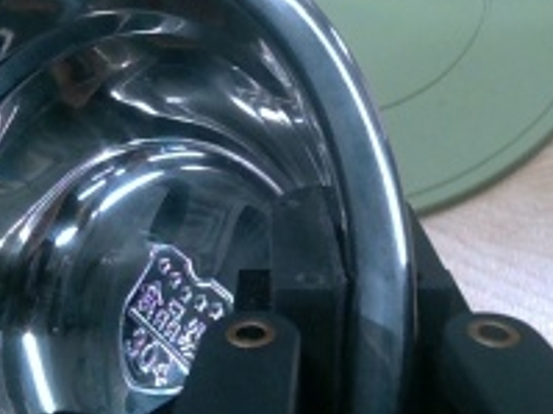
Is the mat at pixel [471, 23] out past 460mm from the camera? Reply YES or NO.
Answer: NO.
From where this photo was taken, how far away is the bowl at pixel [98, 232]? No need to be exact.
Answer: 162mm.
What distance separates point [254, 379] from the camera? No need to be exact.
Answer: 62mm.
